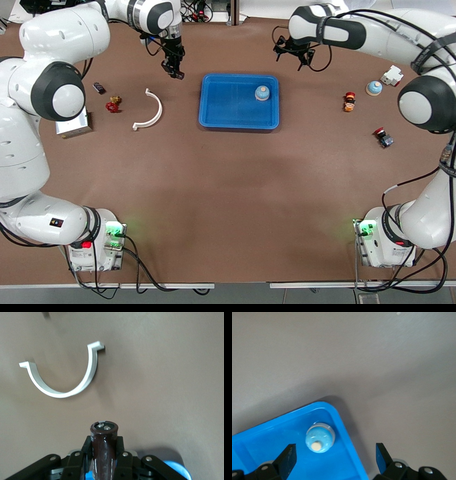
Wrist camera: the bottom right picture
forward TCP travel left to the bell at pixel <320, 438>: 109 mm
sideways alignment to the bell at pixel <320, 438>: left by 39 mm
